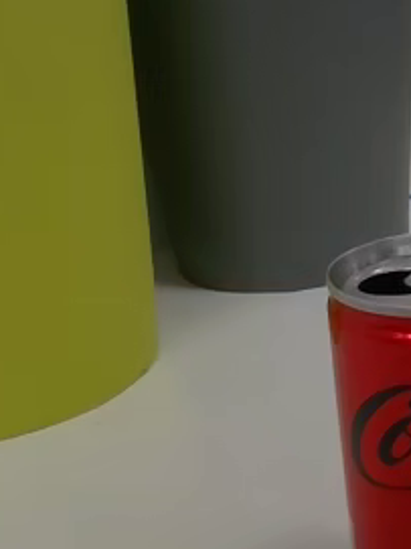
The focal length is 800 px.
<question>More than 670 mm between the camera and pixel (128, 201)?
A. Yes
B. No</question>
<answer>B. No</answer>
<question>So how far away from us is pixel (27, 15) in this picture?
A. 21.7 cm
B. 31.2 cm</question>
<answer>B. 31.2 cm</answer>
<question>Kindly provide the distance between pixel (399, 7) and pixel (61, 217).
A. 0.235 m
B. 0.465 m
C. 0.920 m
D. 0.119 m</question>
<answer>A. 0.235 m</answer>
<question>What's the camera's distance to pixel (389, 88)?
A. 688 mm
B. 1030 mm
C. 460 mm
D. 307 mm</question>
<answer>C. 460 mm</answer>
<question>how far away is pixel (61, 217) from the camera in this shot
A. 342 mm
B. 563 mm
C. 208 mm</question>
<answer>A. 342 mm</answer>
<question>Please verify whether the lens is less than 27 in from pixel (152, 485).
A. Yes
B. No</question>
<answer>A. Yes</answer>
